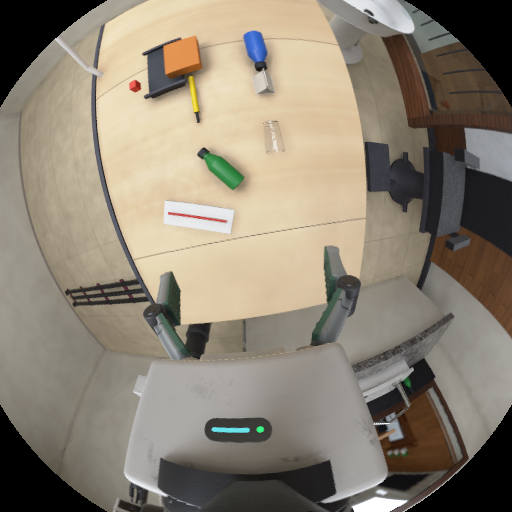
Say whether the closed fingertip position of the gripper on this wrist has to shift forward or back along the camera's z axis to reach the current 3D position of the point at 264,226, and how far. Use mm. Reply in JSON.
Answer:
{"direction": "forward", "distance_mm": 334}

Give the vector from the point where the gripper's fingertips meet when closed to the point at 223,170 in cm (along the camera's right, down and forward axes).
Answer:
(-6.8, -21.0, 21.8)

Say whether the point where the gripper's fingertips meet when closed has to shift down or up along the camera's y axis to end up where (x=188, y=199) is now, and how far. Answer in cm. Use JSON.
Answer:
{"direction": "up", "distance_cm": 16.6}

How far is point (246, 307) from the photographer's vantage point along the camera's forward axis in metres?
0.625

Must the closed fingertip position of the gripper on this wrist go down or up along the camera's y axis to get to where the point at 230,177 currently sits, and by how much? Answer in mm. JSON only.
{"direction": "up", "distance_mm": 195}

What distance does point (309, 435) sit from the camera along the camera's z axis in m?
0.028

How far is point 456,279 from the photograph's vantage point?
1.038 metres

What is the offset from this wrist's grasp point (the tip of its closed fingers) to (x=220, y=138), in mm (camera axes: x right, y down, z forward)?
(-82, -309, 218)

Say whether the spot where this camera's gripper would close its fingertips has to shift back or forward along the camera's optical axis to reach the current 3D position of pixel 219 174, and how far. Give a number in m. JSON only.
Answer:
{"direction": "forward", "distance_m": 0.224}

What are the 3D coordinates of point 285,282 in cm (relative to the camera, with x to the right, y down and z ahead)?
(9.8, 8.8, 58.3)

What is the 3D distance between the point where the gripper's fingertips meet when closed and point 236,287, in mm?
437

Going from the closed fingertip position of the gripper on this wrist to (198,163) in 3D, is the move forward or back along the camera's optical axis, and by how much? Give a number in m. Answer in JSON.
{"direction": "forward", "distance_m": 0.244}

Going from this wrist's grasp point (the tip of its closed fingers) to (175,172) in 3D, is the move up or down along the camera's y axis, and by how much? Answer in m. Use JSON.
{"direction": "up", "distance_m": 0.235}

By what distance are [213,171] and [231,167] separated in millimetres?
44

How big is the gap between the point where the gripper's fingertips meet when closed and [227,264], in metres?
0.391

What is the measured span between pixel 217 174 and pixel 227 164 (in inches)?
1.32

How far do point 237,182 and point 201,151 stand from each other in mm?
118

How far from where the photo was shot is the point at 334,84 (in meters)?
0.299

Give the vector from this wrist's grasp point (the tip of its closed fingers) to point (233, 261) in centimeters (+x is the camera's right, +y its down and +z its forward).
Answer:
(-6.1, 0.4, 37.9)

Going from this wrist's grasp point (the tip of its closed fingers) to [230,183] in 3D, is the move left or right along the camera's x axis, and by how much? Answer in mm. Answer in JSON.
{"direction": "left", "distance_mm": 53}
